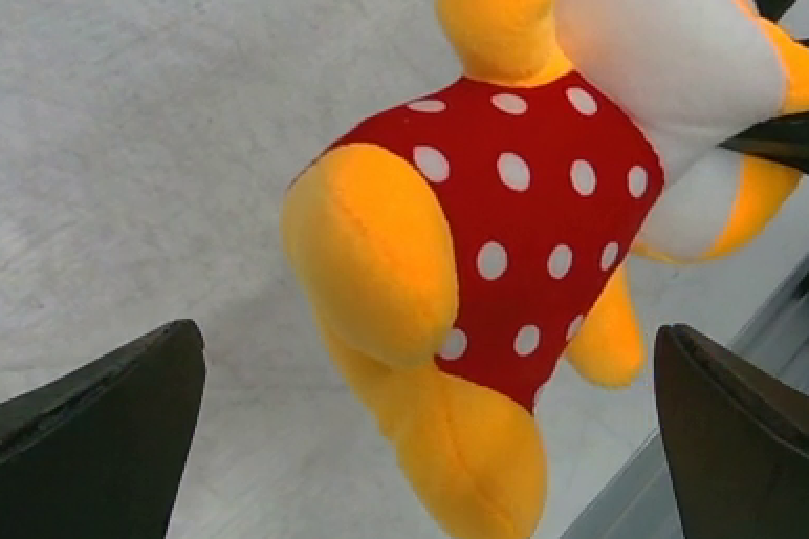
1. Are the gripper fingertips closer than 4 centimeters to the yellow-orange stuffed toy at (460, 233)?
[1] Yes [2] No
1
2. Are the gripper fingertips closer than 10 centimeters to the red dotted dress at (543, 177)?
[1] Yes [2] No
1
